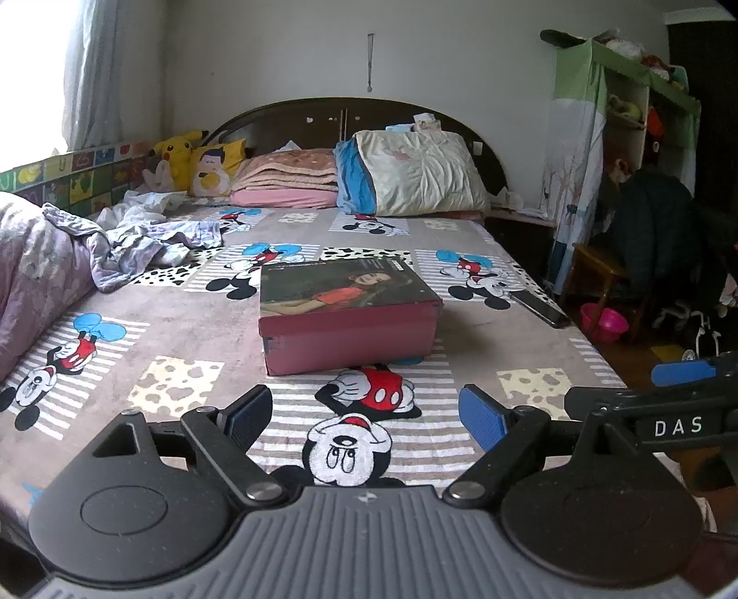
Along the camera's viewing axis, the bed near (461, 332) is 64.3 cm out.
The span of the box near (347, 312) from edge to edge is 27.4 cm.
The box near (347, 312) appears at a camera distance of 49.1 cm.
